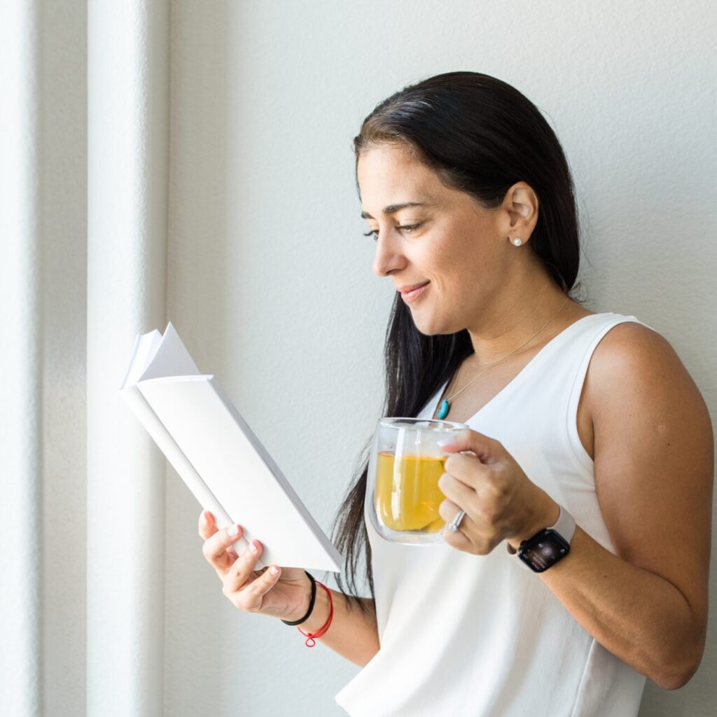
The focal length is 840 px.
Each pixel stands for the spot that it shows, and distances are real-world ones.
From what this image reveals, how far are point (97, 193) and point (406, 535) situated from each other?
0.81 metres

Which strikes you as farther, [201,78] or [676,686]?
[201,78]

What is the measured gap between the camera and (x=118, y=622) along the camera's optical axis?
144 cm

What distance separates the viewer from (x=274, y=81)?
1.52 meters

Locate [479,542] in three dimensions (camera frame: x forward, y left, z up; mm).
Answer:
(854, -123, -187)

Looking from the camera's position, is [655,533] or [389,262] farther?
[389,262]

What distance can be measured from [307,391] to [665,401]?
0.71m

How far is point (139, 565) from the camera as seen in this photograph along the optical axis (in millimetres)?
1447

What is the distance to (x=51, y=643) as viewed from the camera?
4.01ft

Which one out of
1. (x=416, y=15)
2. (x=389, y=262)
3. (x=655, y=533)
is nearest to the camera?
(x=655, y=533)

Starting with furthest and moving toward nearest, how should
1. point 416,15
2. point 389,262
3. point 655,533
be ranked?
point 416,15, point 389,262, point 655,533

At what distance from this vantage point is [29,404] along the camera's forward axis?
1.14 meters

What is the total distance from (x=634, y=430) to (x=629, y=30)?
2.36 ft

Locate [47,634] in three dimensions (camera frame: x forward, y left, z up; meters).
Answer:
(1.21, 0.45, -0.40)

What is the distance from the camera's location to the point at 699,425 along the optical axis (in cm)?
101

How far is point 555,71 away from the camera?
1.39 meters

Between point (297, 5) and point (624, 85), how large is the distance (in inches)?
23.3

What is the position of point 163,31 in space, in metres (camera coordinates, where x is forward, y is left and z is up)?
(1.48, 0.34, 0.58)

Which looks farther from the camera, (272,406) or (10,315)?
(272,406)

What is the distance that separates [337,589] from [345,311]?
52cm

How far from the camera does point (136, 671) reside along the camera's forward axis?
57.1 inches

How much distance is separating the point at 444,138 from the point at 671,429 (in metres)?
0.48

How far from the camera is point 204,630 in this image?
1.59 meters
